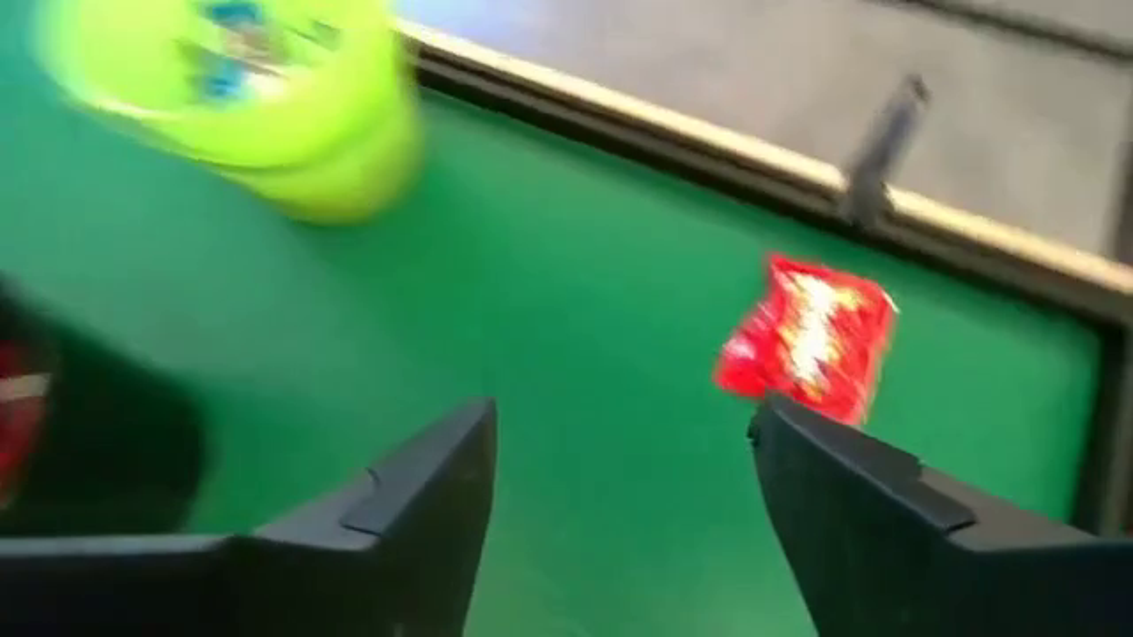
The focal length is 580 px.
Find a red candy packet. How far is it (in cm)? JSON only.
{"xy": [806, 345], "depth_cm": 29.4}
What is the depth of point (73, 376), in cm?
23.1
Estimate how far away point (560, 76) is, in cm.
35.9
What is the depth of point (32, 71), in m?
0.402
